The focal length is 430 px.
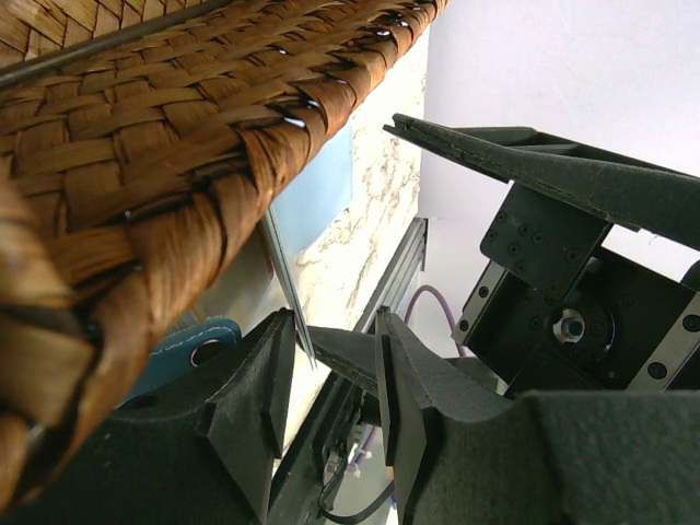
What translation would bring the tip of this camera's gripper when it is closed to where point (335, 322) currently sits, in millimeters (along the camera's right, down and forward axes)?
(-7, 23, 180)

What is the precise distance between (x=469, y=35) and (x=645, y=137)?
0.24 m

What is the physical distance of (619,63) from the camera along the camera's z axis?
472 millimetres

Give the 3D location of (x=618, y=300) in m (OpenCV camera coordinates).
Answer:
(0.106, 0.013, 0.170)

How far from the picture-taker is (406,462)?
0.08 metres

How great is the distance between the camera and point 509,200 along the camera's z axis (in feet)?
0.65

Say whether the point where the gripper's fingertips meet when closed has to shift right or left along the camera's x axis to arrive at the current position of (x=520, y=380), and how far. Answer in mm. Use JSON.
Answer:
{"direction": "right", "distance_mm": 78}

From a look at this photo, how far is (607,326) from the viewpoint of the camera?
0.17 metres

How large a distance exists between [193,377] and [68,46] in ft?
0.27

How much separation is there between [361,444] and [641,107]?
49.0 centimetres

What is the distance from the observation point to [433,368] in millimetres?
94

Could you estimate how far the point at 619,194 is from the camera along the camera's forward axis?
0.450ft

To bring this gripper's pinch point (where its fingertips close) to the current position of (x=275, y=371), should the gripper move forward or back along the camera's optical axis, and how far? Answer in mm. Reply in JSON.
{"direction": "back", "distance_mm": 33}

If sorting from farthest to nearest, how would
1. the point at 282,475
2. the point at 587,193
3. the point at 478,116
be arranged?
the point at 478,116
the point at 282,475
the point at 587,193

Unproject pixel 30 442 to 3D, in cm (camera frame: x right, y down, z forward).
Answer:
(-2.7, 1.5, 3.5)

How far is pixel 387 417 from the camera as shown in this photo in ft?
0.38

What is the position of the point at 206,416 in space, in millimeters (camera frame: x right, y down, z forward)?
(-23, 23, 66)

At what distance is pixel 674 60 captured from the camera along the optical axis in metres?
0.46

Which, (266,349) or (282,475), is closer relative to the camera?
(266,349)

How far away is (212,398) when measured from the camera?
7.6cm

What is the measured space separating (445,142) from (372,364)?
92 millimetres

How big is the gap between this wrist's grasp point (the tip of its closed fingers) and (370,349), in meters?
0.05

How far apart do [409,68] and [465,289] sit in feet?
1.21

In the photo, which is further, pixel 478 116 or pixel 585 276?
pixel 478 116

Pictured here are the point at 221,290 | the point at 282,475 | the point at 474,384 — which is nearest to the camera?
the point at 474,384

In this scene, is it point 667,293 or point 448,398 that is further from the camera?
point 667,293

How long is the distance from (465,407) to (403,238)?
507mm
